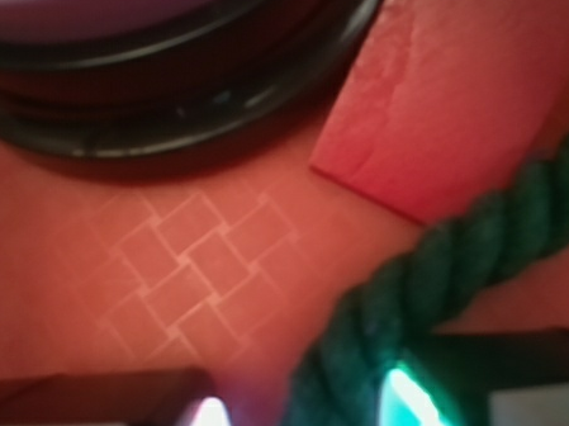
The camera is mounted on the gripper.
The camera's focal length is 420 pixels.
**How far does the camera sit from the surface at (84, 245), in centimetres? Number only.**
9.7

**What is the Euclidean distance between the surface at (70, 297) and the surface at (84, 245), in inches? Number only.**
0.5

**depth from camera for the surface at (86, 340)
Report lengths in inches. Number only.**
3.6

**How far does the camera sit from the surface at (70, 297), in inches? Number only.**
3.7

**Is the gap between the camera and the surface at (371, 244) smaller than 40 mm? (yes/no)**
No.

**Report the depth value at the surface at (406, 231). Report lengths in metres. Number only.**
0.094

